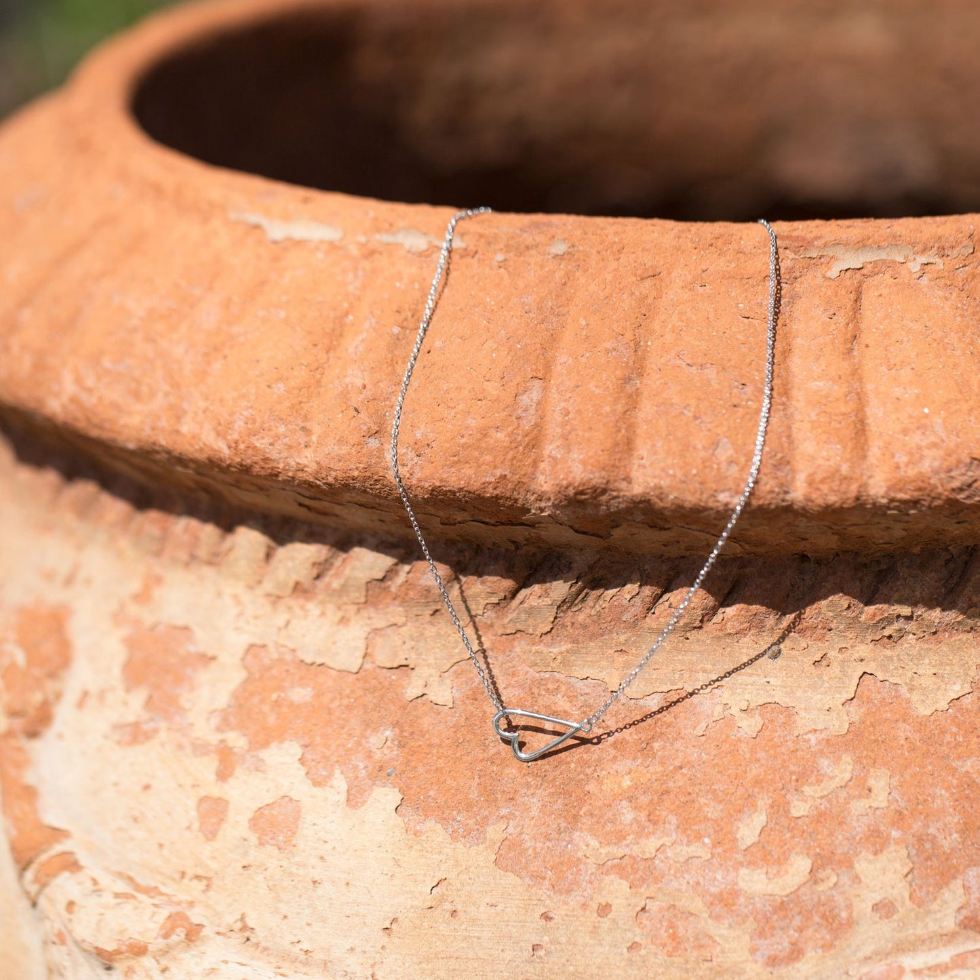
1. To grasp the silver necklace, what opening width is needed? Roughly is fine.
74 millimeters
2. Need depth of the sideways heart pendant from the camera. Roughly is fine.
356 millimeters
3. Roughly how long would you say the sideways heart pendant is? Roughly is fine.
21 millimeters
4. Distance of the silver necklace from the lens? Roughly is fine.
350 millimeters
